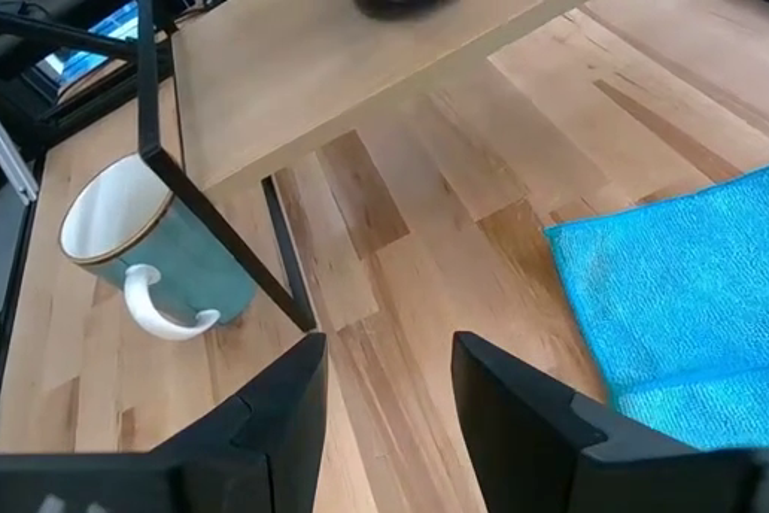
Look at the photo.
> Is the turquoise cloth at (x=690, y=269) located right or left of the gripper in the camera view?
right
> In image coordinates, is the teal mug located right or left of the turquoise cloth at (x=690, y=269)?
left
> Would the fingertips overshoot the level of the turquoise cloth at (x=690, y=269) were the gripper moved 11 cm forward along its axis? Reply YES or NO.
NO
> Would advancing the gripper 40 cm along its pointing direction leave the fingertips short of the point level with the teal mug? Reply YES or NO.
NO
